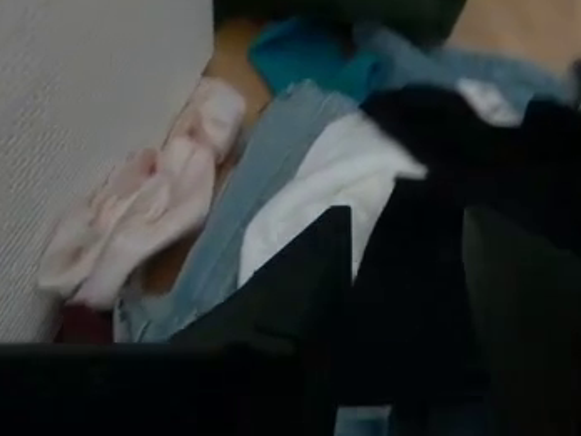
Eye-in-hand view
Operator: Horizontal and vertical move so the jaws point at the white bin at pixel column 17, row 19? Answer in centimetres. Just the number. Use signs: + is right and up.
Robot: -13.5, 3.0
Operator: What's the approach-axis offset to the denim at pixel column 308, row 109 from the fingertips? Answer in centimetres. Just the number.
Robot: 22.8
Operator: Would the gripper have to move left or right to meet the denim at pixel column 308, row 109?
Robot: left
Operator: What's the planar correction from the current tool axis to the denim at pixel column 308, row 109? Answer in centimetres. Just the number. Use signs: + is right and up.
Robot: -4.4, -4.2
